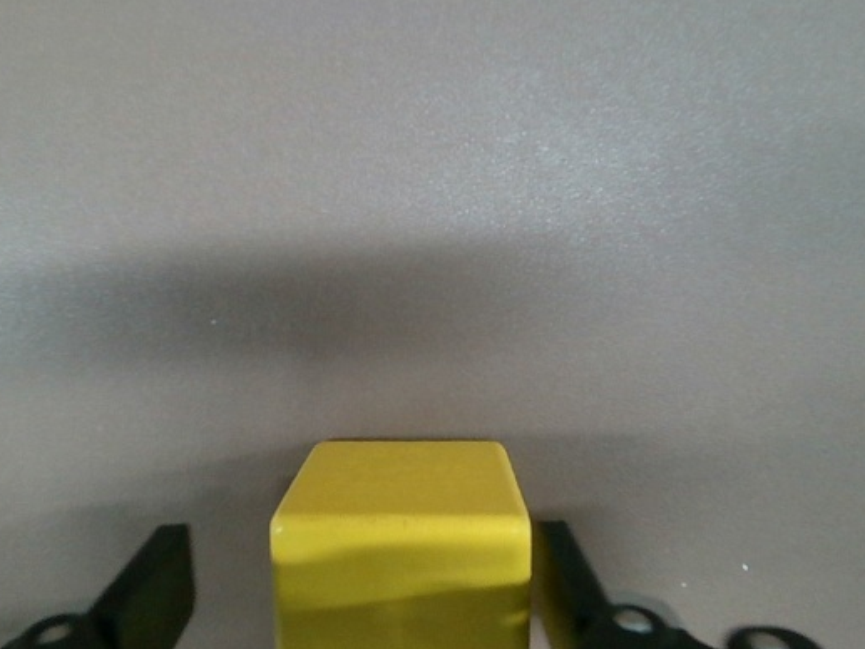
<question>How far from the tips of my gripper is the yellow block at pixel (400,537) in centimetres? Digits only.</question>
<answer>3.7</answer>
